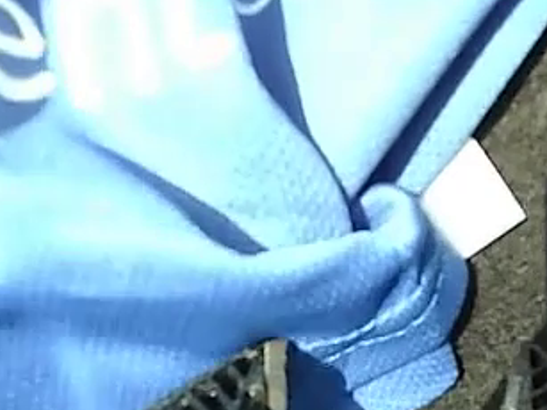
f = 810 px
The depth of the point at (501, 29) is 12.8 centimeters.
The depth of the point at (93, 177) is 13.7 centimeters.
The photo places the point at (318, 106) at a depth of 13.5 centimeters.
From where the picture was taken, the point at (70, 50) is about 13.9 centimeters away.
